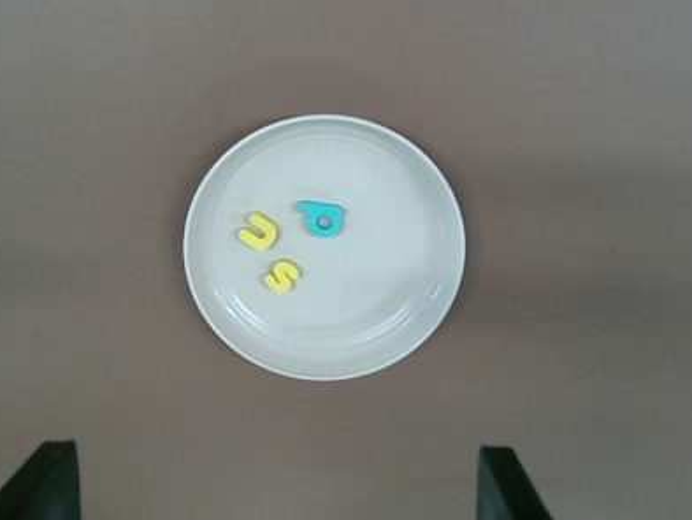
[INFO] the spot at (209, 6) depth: 44 cm.
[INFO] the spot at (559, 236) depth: 51 cm.
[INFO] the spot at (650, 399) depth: 55 cm.
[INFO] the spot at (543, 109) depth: 47 cm.
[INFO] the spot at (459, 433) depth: 56 cm.
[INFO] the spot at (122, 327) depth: 52 cm.
